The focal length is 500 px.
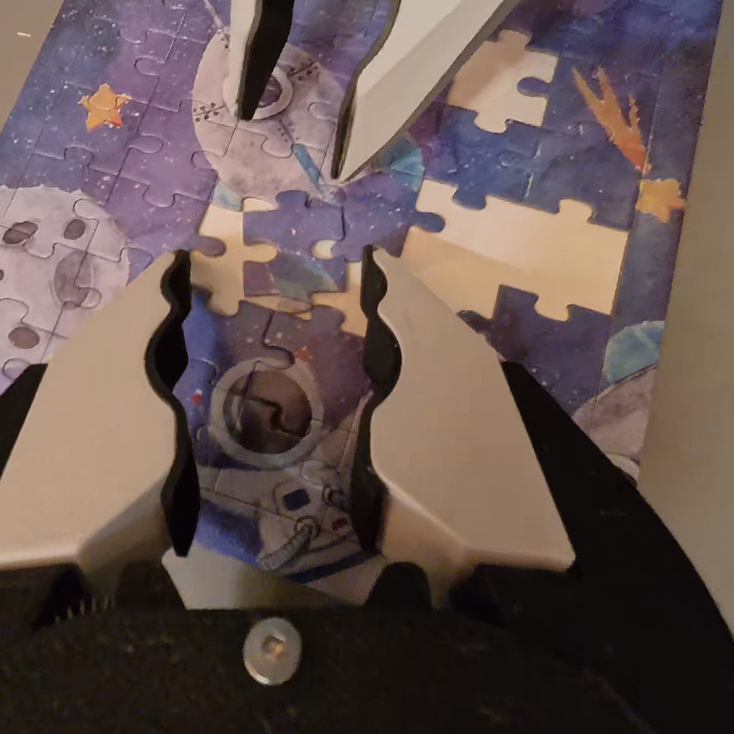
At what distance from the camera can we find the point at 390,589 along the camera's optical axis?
64mm

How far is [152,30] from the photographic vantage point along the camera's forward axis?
5.84 inches

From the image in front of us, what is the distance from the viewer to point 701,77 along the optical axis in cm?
16.9

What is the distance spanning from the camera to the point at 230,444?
0.14 metres

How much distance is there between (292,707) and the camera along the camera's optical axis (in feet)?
0.16

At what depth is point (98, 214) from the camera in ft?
0.46

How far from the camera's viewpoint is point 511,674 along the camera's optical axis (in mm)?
56

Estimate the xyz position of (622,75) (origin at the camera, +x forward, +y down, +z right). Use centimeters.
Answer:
(16.6, -9.5, 7.8)

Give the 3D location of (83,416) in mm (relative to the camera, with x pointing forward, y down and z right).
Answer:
(76, 8, -47)

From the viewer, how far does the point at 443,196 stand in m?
0.15

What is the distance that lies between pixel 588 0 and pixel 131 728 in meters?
0.22

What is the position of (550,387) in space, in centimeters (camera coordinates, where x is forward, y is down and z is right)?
(15.3, 0.4, 4.8)

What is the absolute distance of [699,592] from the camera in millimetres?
71
